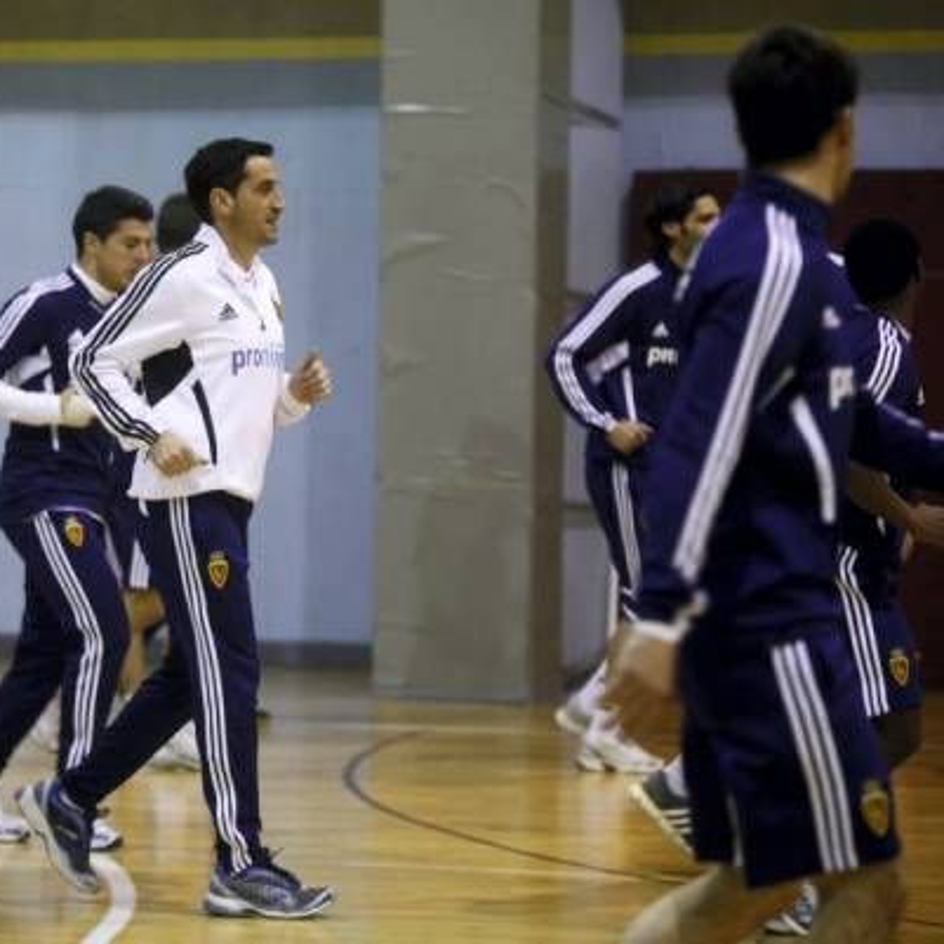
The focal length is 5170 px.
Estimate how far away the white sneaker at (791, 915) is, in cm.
1309.4
